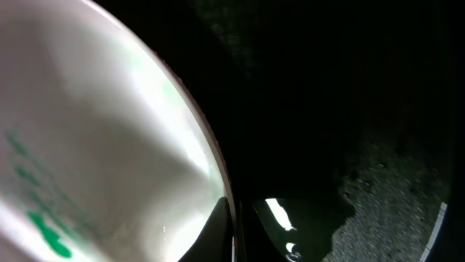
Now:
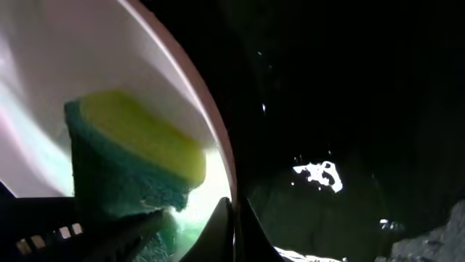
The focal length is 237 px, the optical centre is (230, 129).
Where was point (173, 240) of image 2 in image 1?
out of view
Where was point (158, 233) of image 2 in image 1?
out of view
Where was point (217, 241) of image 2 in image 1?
on the gripper
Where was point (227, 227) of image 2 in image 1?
on the gripper
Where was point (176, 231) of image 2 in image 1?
out of view
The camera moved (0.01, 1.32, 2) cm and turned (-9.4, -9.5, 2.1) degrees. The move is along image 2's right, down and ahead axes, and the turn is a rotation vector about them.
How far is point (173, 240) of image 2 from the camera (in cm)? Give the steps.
Match in image 1: out of view, so can't triangulate
Estimated depth ~ 13.9 cm
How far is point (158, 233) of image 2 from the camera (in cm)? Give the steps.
Match in image 1: out of view, so can't triangulate
Estimated depth ~ 13.4 cm
